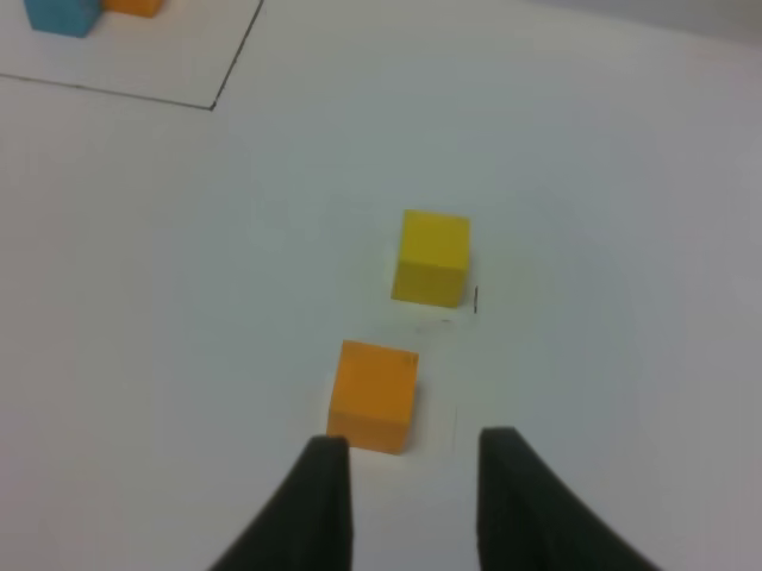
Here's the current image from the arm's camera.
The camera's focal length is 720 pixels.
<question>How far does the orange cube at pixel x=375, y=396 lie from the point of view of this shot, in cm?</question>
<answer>35.4cm.</answer>
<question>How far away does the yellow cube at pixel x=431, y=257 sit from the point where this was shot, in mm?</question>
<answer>410mm.</answer>
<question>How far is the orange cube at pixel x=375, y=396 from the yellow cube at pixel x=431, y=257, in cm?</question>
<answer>9.6cm.</answer>
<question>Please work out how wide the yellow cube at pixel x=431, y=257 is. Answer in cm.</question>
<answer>4.1cm.</answer>
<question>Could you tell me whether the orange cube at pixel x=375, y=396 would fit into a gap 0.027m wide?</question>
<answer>Nope.</answer>
